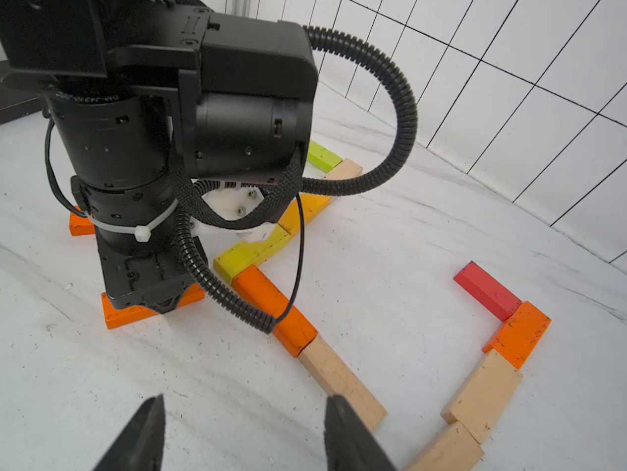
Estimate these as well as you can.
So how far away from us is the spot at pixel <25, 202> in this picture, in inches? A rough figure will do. Its depth is about 12 inches.
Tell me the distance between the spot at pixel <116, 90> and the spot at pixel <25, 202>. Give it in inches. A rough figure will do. About 12 inches apart.
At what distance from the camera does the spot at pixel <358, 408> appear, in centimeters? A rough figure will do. Somewhere near 28 centimeters.
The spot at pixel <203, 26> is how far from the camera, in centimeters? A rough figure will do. Close to 14 centimeters.
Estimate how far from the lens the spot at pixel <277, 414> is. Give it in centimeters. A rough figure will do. Around 27 centimeters.
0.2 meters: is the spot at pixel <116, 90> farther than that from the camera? no
